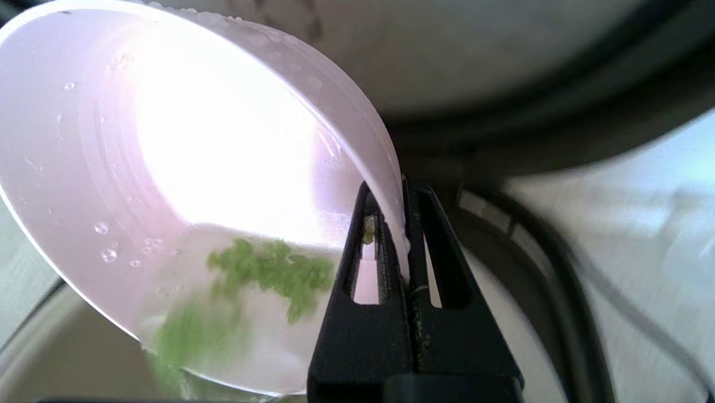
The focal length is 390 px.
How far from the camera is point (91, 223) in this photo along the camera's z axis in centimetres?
15.7

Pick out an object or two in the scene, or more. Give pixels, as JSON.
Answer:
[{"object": "pale pink bowl", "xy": [170, 166]}]

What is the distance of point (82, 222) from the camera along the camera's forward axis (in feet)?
0.508

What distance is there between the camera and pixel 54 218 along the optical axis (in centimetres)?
14.7

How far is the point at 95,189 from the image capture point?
0.156 meters

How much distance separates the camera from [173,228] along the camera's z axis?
17.4cm

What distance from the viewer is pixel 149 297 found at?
0.542 ft

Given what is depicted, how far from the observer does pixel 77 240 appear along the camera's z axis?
0.154m

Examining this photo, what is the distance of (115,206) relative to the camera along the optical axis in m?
0.162
